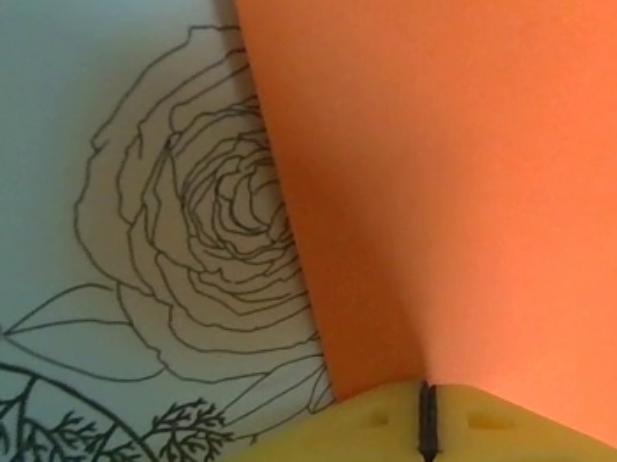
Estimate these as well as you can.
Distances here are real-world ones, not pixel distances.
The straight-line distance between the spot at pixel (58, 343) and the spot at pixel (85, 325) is 0.1 inches.
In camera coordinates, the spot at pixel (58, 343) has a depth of 2.9 inches.
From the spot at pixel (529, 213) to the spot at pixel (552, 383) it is 1.2 inches.
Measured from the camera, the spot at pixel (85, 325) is 2.9 inches away.
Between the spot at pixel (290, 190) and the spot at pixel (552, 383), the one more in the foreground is the spot at pixel (290, 190).
